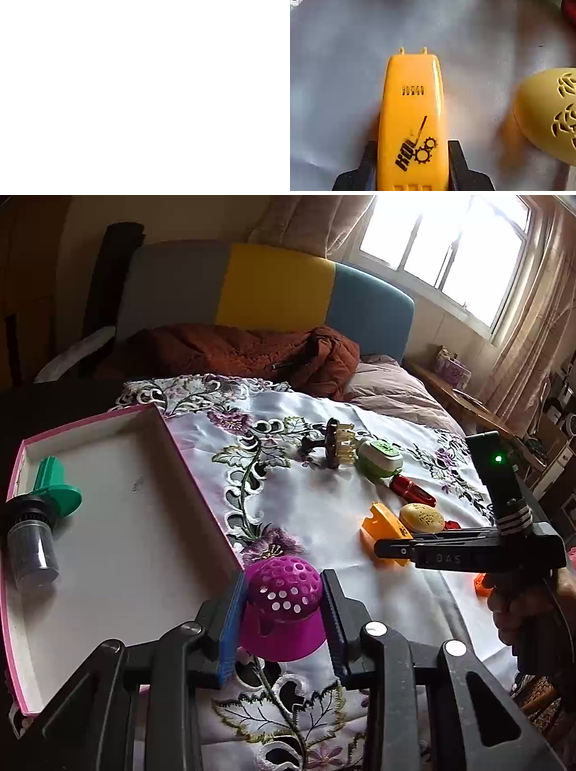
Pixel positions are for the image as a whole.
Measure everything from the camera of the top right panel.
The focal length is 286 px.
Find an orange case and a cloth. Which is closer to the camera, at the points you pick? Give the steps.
Orange case: at (413, 140), depth: about 10.0 cm
Cloth: at (330, 85), depth: about 15.2 cm
Comparison: 10.0 < 15.2
Closer: orange case
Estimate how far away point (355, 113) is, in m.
0.142
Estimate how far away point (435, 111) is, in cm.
10.5
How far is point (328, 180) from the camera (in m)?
0.130
